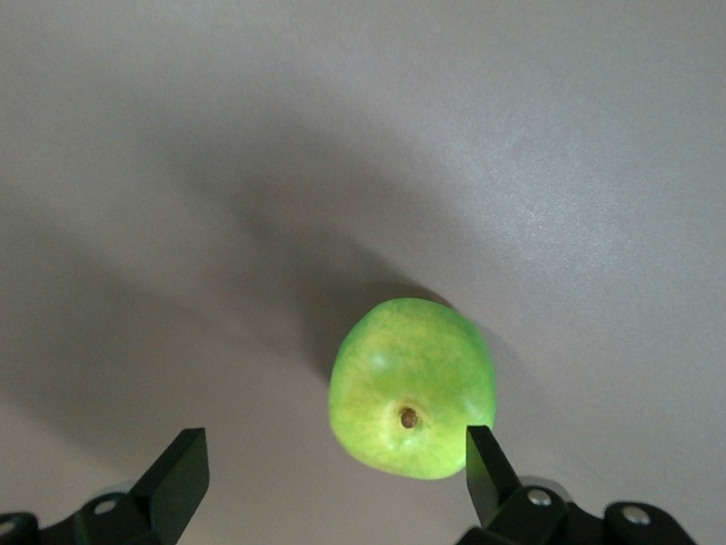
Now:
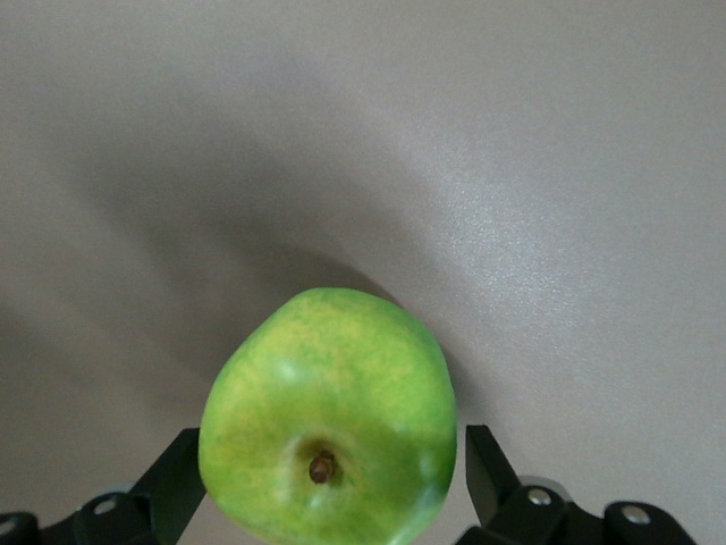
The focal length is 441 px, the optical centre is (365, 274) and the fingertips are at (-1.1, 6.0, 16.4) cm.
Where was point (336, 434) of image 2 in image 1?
[417, 398]
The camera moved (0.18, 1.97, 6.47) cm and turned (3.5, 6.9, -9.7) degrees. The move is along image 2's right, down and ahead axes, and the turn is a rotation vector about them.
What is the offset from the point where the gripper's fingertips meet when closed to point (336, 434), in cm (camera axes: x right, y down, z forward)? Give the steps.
In image 1: (417, 398)
Lens distortion: small
Corrected for the turn = (417, 398) rotated by (-3.5, -6.9, 9.7) degrees = (340, 430)
Disparity in x = 340 − 336 = 4 px, too small to triangulate
Depth by eye ≈ 11.8 cm
Right of the camera = (x − centre x) × depth ÷ focal length = (336 − 365) × 11.8 ÷ 441 = -0.8 cm
Down from the camera = (y − centre y) × depth ÷ focal length = (434 − 274) × 11.8 ÷ 441 = 4.3 cm
Offset = (right, down, depth) − fingertips = (-0.8, 4.3, 11.8) − (-1.1, 6.0, 16.4) = (0.3, -1.7, -4.6) cm
Between the fingers? no
